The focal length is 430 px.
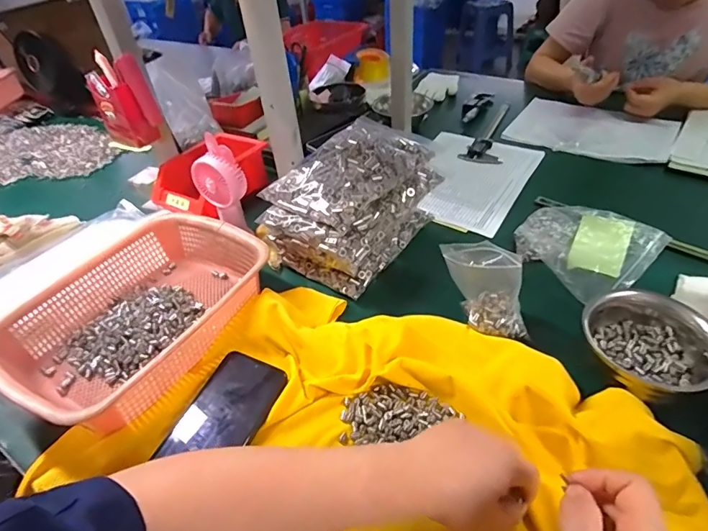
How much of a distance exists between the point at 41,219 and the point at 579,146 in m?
0.97

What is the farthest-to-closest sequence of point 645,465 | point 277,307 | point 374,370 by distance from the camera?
point 277,307 > point 374,370 > point 645,465

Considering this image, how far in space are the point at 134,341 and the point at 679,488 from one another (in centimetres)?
55.1

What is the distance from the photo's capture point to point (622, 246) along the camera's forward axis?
0.57m

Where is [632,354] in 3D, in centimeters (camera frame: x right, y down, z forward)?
(29.4, 9.4, 45.8)

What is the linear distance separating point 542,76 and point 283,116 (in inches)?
32.49

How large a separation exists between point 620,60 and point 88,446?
4.029 feet

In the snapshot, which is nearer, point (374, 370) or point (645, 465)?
point (645, 465)

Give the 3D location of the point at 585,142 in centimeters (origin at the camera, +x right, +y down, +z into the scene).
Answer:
(44.3, -23.6, 82.9)

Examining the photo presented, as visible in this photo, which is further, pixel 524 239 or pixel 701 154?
pixel 701 154

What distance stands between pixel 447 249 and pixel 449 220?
19.5cm

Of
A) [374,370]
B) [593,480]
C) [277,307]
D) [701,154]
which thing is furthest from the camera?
[701,154]

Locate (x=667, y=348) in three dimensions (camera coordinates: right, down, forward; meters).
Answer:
(0.331, 0.088, 0.458)

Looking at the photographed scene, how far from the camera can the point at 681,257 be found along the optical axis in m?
0.59

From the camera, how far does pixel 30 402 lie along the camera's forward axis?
0.40 metres

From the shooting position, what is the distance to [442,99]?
1048mm

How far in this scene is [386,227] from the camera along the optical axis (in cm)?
54.8

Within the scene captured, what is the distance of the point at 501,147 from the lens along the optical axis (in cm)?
86.2

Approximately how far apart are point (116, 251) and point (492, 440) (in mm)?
518

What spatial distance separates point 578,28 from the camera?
3.349 ft

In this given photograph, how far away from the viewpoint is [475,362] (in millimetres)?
487

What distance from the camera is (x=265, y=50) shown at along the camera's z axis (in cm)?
50.6

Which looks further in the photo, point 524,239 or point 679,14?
point 679,14
